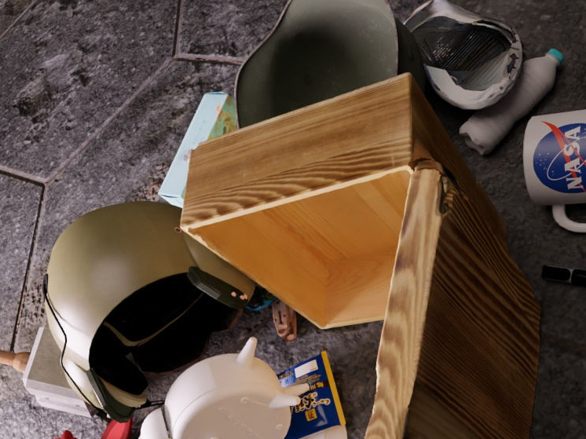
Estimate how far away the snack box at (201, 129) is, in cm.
104.0
